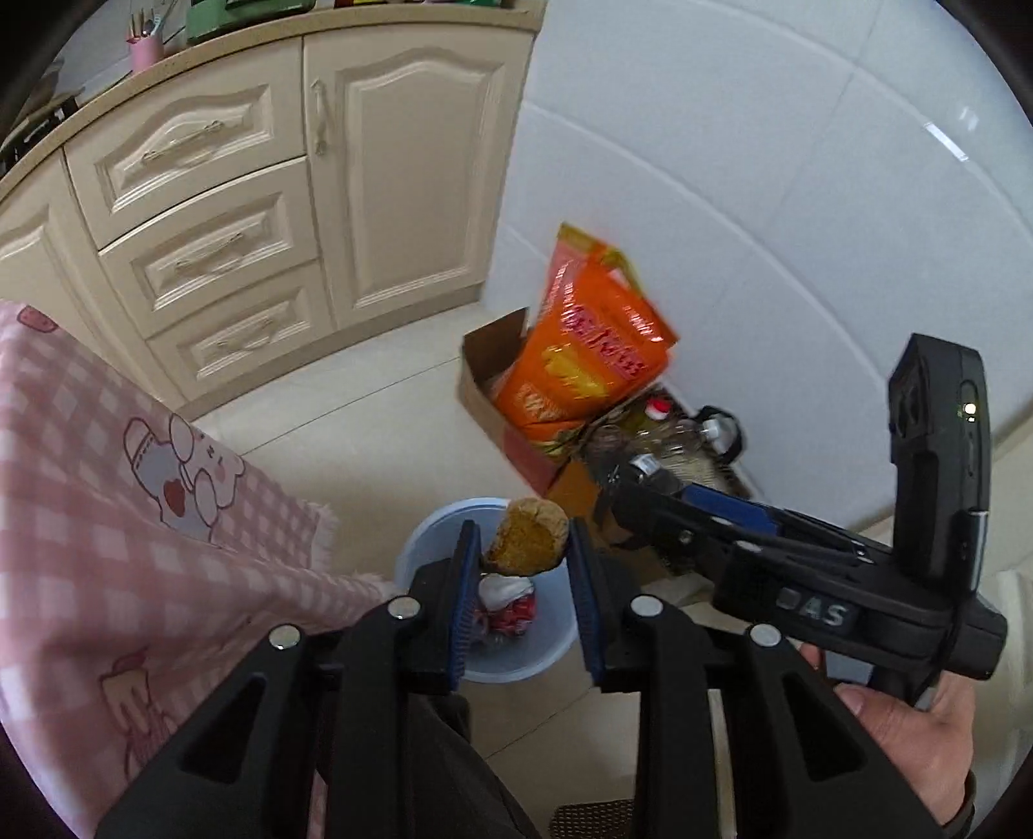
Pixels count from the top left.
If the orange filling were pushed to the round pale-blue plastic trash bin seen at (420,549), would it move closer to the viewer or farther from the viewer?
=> farther
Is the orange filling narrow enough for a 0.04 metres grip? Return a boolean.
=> true
